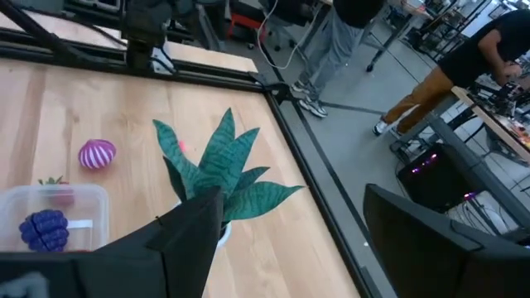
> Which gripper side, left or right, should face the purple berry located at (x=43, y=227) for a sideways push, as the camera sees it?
Left
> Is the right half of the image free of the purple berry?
Yes
